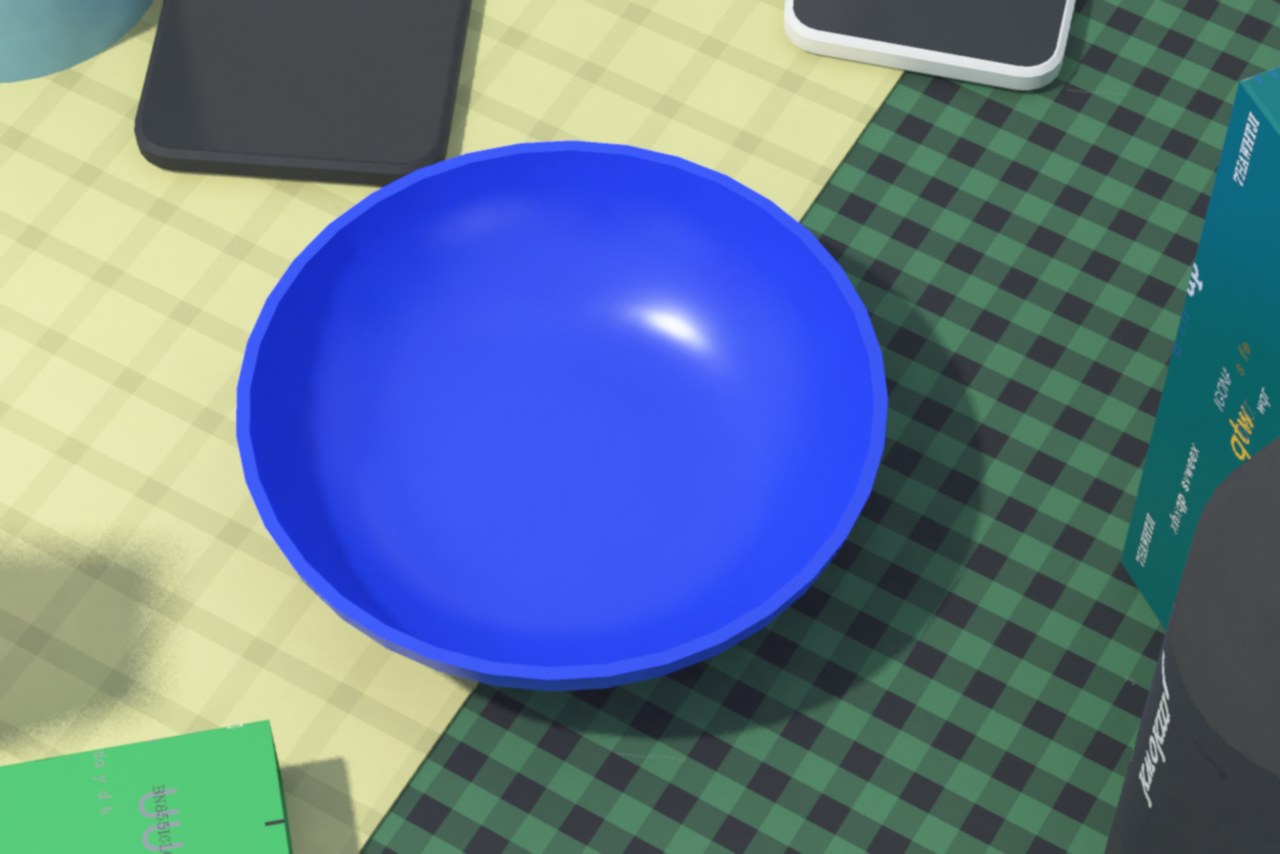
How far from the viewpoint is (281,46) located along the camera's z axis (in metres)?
0.759

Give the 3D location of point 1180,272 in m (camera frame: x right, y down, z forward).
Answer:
(0.131, -0.037, 0.730)

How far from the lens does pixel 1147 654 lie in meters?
0.672

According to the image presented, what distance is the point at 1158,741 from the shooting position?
1.836ft

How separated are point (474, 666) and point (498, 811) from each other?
0.042 metres

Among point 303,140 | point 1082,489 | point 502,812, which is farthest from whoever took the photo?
point 303,140

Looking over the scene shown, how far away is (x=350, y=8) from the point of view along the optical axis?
766 millimetres

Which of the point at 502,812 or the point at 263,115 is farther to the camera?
the point at 263,115

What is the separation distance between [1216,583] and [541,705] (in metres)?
0.196

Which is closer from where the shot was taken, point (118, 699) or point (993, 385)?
point (118, 699)

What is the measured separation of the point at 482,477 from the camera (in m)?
0.692

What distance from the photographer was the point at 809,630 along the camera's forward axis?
0.675 m

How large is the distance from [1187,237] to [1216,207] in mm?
166

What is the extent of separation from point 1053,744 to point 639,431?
12.0cm

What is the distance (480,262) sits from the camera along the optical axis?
71.2cm

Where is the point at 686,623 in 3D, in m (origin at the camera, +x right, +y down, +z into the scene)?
(0.010, 0.043, 0.663)

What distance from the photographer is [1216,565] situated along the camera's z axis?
1.688 ft

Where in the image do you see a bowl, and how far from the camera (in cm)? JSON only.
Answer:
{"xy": [561, 414], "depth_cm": 70.2}
